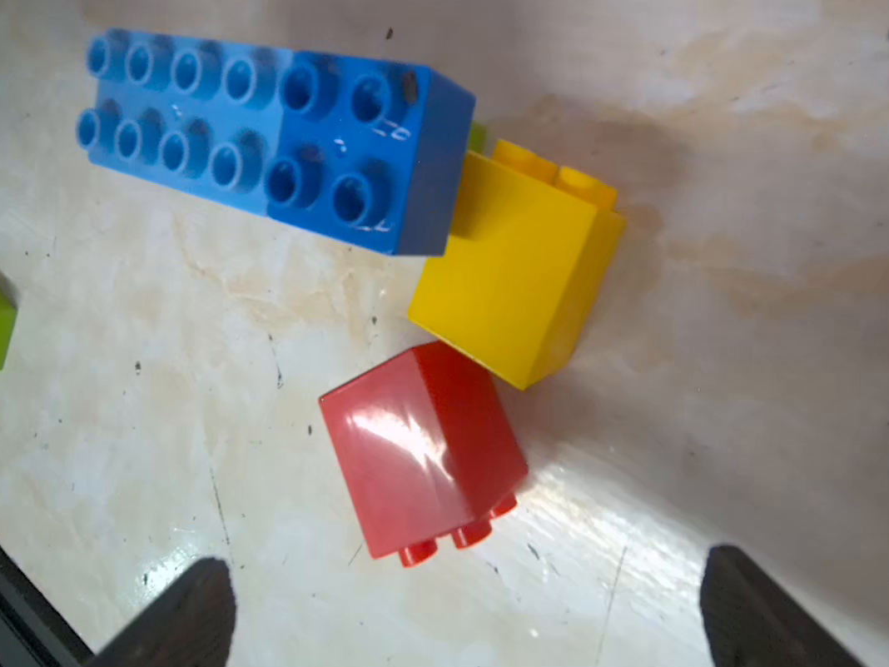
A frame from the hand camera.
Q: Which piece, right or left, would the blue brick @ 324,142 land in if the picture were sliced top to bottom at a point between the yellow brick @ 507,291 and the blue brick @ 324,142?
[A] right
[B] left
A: B
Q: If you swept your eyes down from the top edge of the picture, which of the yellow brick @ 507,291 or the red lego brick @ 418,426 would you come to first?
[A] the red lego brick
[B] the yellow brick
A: B
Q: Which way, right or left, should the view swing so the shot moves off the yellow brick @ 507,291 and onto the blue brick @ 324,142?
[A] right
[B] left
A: B
